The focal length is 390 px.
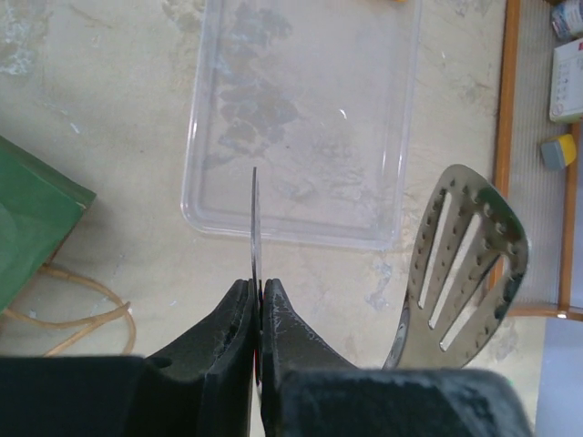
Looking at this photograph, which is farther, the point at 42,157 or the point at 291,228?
the point at 291,228

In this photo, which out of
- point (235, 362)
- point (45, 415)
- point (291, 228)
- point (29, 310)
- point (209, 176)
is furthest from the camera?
point (291, 228)

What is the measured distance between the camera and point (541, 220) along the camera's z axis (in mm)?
600

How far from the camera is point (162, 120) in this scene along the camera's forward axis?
13.32 inches

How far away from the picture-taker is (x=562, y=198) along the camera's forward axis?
623 mm

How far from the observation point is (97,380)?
0.032 m

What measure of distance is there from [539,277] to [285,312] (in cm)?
62.5

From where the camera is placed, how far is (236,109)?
37.0cm

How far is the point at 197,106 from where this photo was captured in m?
0.352

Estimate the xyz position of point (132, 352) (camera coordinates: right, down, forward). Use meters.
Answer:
(-0.138, 0.116, 0.332)

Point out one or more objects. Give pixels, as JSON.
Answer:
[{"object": "clear plastic tray", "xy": [291, 232]}]

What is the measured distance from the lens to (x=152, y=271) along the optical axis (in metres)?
0.338

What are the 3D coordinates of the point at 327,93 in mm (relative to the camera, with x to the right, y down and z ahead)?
(38, -133, 417)

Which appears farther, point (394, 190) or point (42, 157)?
point (394, 190)

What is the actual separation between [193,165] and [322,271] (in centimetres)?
17.6

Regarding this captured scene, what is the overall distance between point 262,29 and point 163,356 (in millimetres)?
370

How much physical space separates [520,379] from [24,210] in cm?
67.8

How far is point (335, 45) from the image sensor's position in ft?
1.379
